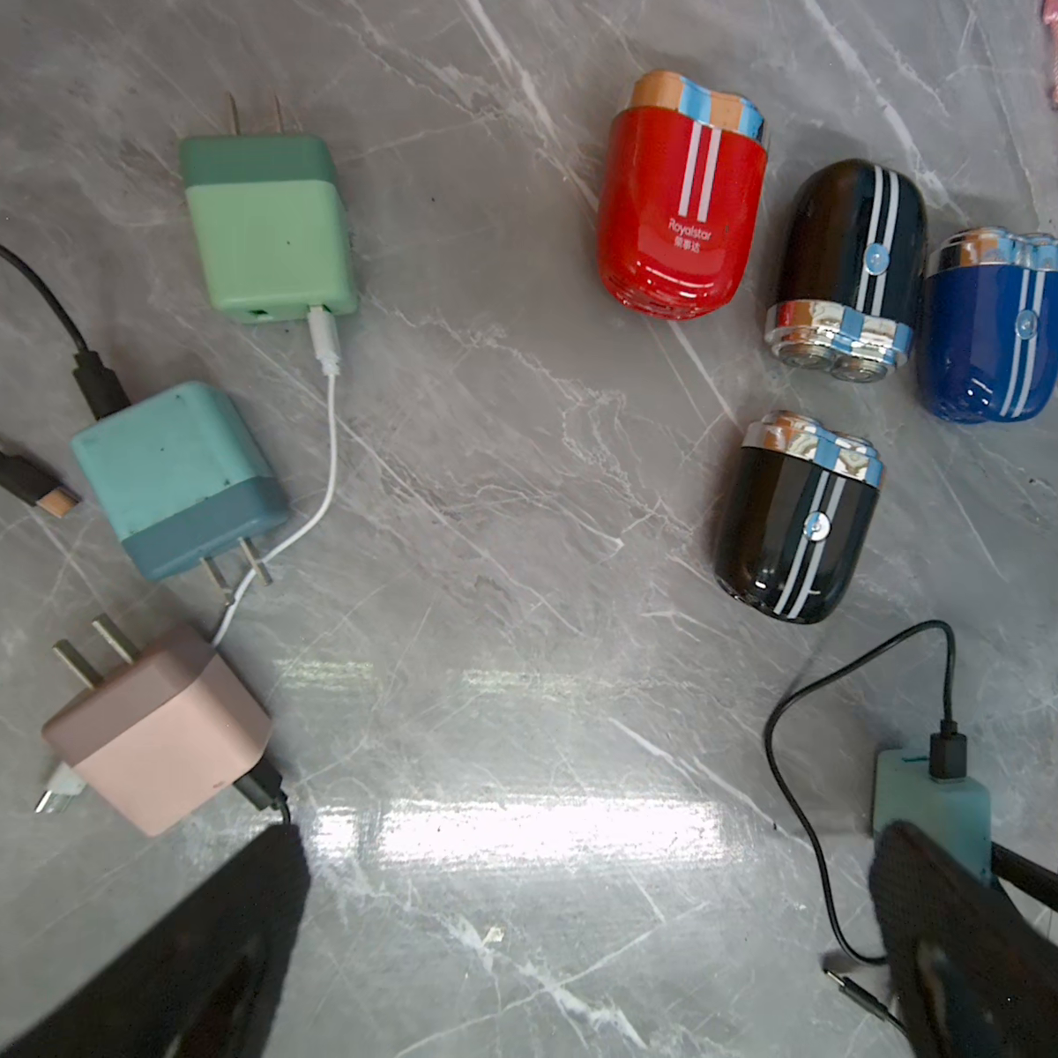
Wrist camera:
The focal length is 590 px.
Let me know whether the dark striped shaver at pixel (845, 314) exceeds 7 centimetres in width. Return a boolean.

False

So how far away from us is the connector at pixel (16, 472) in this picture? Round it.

18 centimetres

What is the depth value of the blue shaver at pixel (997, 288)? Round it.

23 centimetres

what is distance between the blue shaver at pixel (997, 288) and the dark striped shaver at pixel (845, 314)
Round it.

7 centimetres

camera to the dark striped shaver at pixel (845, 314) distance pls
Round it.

21 centimetres

